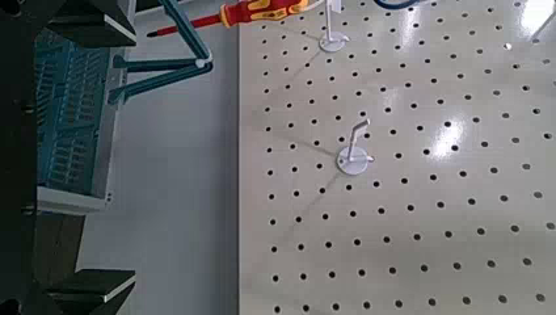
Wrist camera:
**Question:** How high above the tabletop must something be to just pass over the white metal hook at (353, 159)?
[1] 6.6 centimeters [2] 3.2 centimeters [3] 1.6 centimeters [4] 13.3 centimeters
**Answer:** 4

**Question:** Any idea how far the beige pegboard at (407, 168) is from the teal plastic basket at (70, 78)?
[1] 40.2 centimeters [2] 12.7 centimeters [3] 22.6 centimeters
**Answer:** 1

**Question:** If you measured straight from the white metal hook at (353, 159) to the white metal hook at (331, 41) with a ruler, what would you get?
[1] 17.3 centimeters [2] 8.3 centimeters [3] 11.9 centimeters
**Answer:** 1

